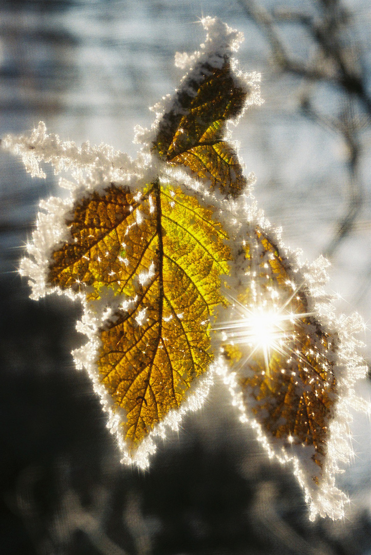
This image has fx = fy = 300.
What's the distance to the small leaf at top near x=204, y=125 from the camera position? Give it in millimeters.
Answer:
65 mm
What's the distance to the frost-covered leaf near x=291, y=363 from the camera position? Give it in millimeters.
Answer:
78 mm
What's the distance to the golden yellow leaf near x=155, y=287 from the camera position? Give it in millimeters.
Answer:
73 mm
What's the distance to the spot at x=185, y=197 from the camera position? Give it in millimeters.
Answer:
70 mm
